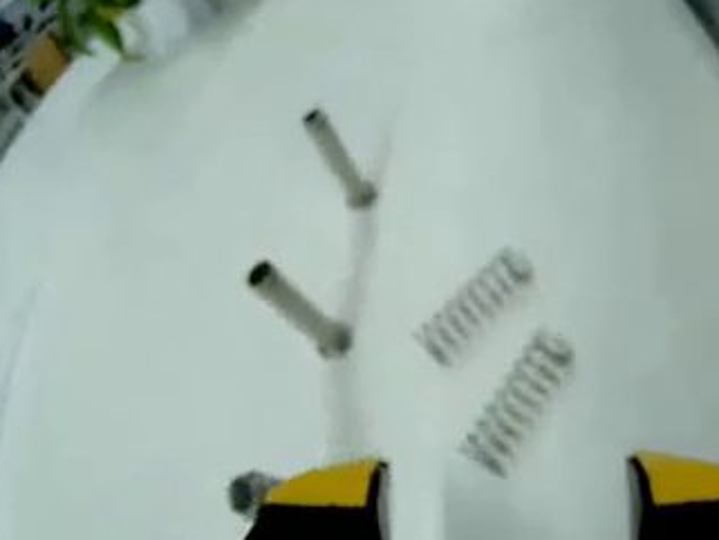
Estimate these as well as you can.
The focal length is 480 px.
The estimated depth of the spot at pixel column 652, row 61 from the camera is 22 centimeters.
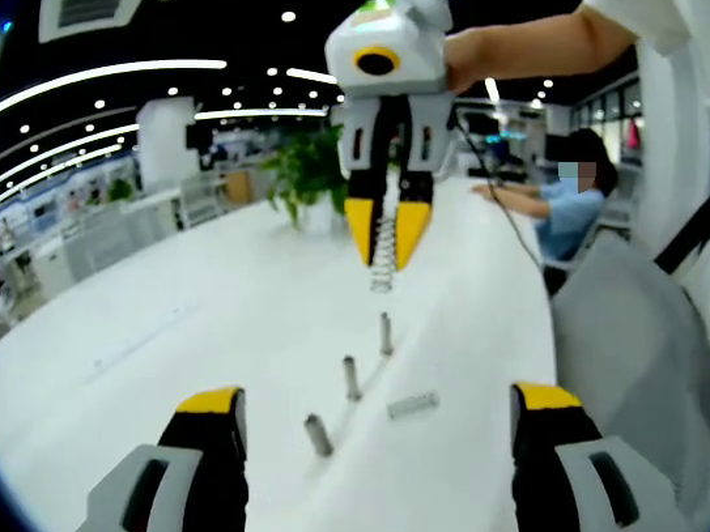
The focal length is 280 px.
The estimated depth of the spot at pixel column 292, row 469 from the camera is 20 centimeters.
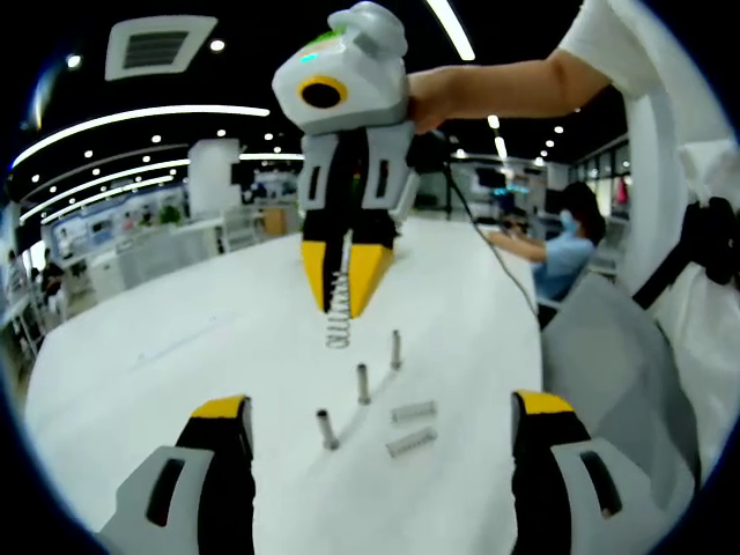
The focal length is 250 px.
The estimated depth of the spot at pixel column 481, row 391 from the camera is 28 centimeters.
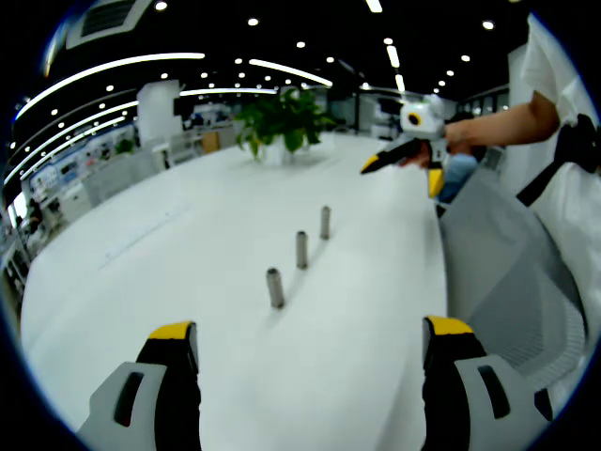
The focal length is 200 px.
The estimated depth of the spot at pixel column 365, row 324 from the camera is 20 centimeters.
